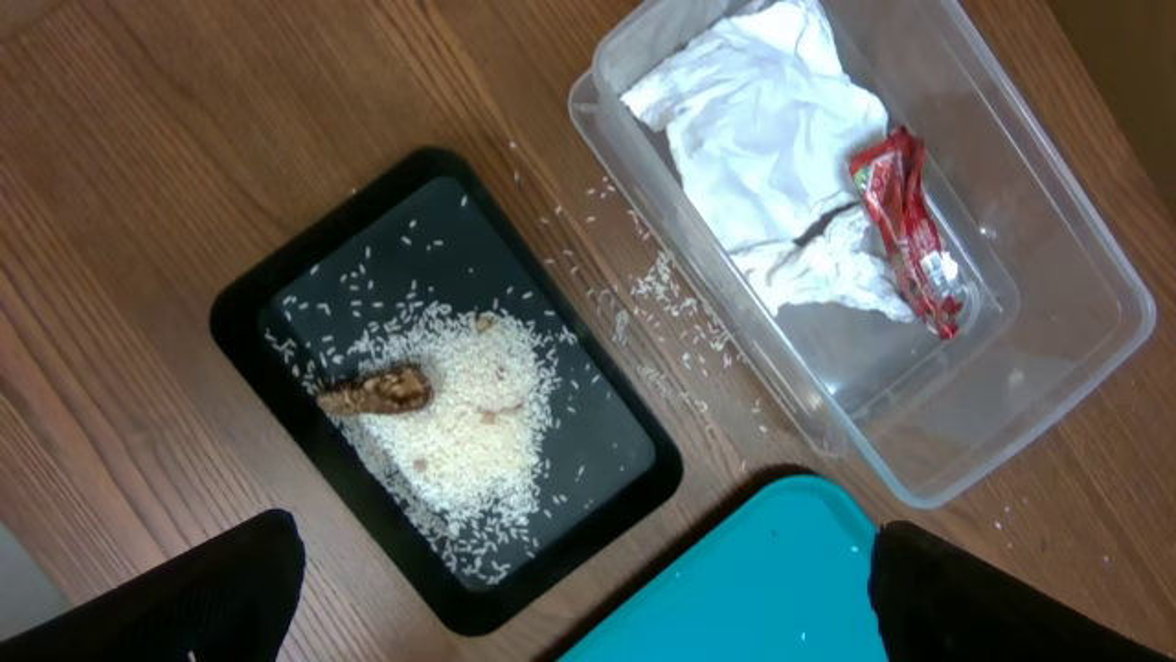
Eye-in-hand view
If the image were mirrored left to right before planning, on which side, left or right, would the big teal tray near 772,570 appear?

left

If the image were flipped top to bottom before planning, on which side, right or left, would the big teal tray near 772,570 appear?

right

After spinning the image a full circle, would the red wrapper lie left or right of centre?

right

